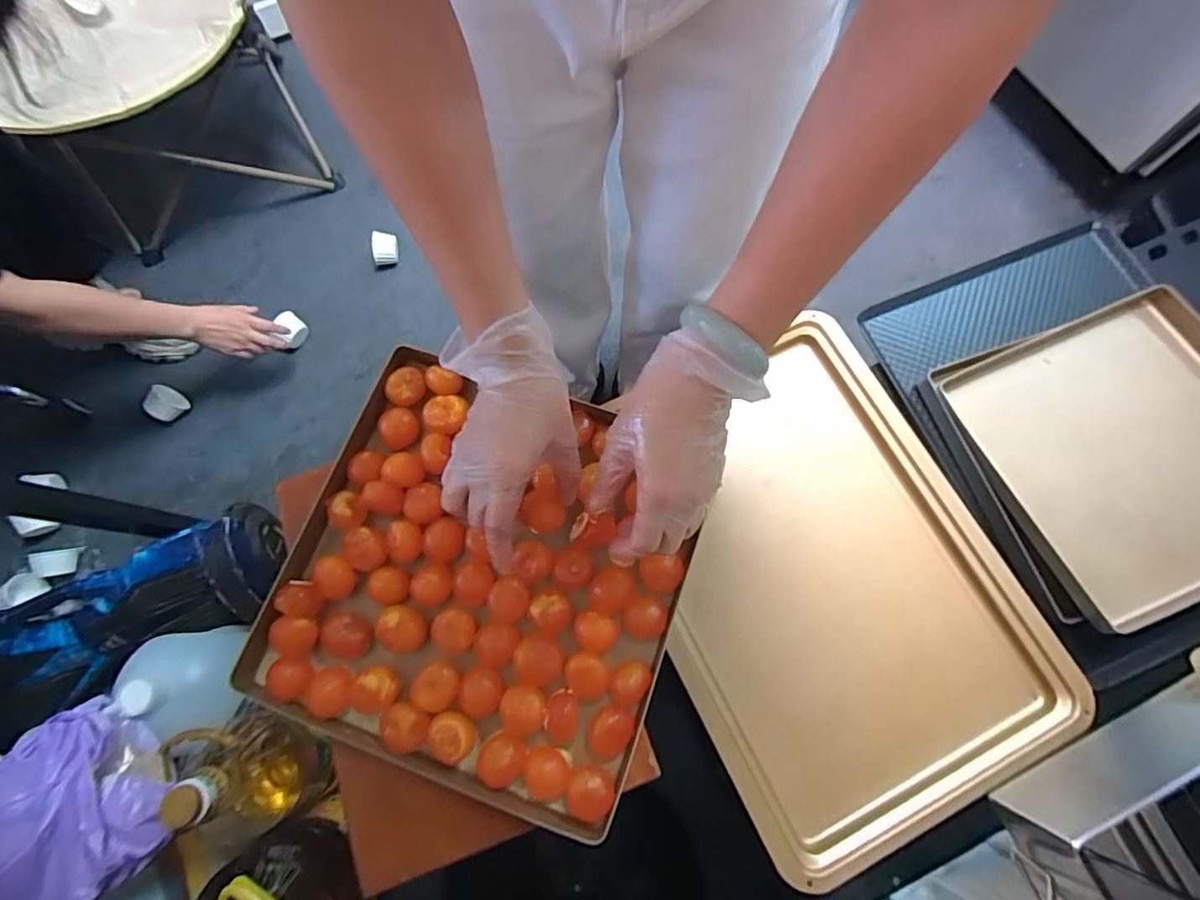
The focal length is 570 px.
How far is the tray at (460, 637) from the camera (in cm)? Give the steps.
Endpoints: (304, 519), (653, 688)
Real span ≈ 28.9 cm
Span in the image = √((653 - 304)² + (688 - 519)²) = 388 px
Depth = focal length × real span / span in the image = 570 × 28.9 / 388 = 42.5 cm
